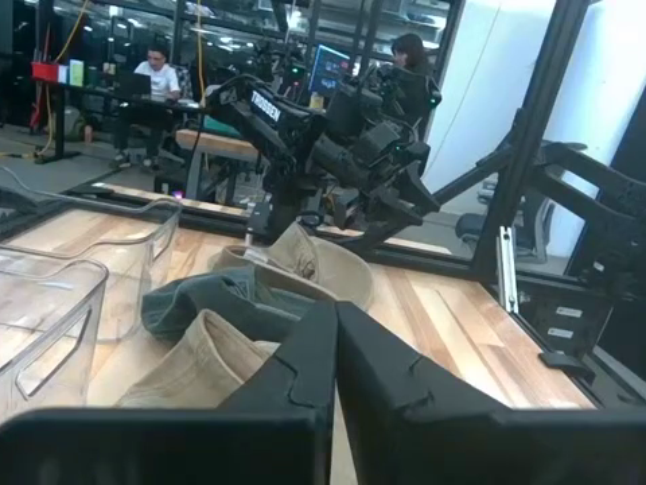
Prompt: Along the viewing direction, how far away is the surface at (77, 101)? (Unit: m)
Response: approx. 4.499 m

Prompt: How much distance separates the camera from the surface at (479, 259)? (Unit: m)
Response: approx. 0.792 m

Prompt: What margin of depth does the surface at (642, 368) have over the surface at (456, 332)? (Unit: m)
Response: approx. 1.857 m

